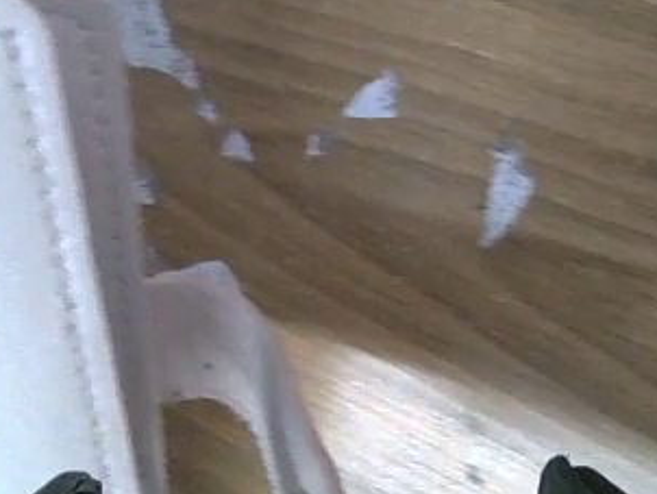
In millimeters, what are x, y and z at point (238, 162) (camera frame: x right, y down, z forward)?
(-15, -14, 140)

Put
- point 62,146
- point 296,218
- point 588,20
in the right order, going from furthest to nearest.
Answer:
point 296,218
point 588,20
point 62,146

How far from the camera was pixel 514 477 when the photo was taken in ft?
0.43

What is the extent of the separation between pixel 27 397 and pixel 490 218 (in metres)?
0.07

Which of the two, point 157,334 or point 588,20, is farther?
point 157,334

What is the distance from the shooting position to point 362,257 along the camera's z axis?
13.4cm

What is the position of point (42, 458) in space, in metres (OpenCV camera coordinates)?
(-0.033, 0.024, 0.098)

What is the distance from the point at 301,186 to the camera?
0.14m

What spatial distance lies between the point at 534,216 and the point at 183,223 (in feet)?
0.19

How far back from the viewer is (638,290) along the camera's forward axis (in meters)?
0.12

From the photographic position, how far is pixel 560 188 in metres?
0.12

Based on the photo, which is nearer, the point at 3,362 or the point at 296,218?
the point at 3,362

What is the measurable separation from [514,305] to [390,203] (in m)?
0.02

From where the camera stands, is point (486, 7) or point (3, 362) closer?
point (3, 362)

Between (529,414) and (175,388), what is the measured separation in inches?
2.37

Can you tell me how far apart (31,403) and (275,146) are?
0.06 metres

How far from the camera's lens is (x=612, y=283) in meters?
0.12

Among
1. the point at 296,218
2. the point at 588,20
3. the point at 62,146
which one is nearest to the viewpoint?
the point at 62,146

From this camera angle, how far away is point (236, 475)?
5.91 inches

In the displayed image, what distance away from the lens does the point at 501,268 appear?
0.13 meters

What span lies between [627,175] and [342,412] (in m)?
0.06

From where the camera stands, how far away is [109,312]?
9.6 centimetres

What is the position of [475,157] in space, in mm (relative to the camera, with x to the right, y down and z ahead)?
(21, -13, 125)
